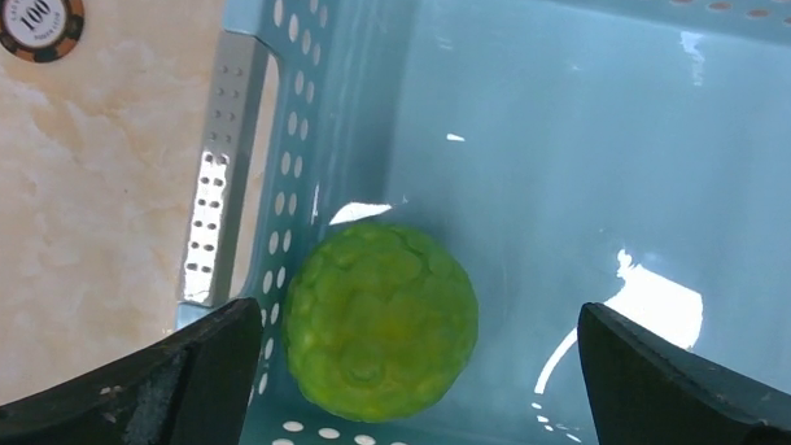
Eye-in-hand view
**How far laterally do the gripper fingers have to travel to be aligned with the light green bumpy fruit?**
left: 0.4 in

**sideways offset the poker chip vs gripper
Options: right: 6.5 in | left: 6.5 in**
left: 6.5 in

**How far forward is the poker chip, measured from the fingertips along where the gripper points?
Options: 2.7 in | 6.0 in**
6.0 in

